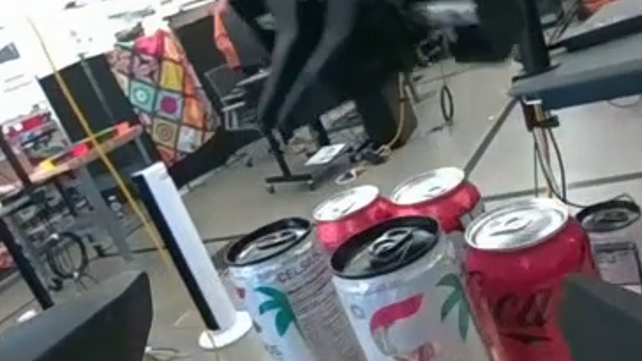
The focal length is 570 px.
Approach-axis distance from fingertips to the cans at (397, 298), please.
0.114 m
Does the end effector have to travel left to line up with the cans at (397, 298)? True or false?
False
